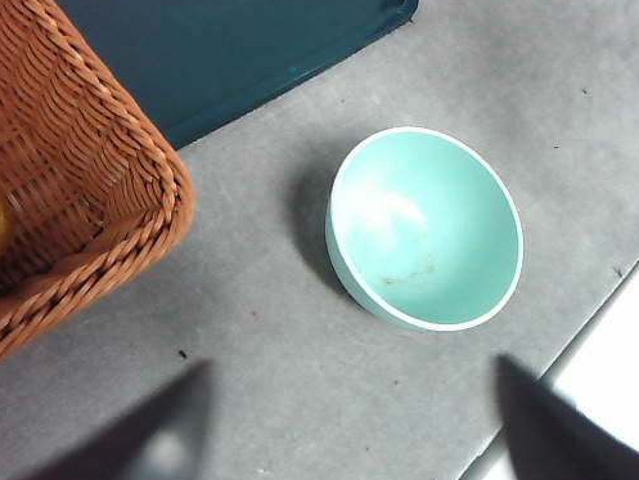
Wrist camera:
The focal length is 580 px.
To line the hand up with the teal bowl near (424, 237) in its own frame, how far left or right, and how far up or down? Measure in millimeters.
right by 44 / down by 66
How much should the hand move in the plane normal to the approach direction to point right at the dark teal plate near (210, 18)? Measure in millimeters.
left by 95 / up by 68
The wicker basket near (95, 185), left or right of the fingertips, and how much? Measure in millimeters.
left by 132
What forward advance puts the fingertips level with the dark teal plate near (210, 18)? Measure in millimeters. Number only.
297
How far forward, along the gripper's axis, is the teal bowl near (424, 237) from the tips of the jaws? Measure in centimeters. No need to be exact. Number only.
25
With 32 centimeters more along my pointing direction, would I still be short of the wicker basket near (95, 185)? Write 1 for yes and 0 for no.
0
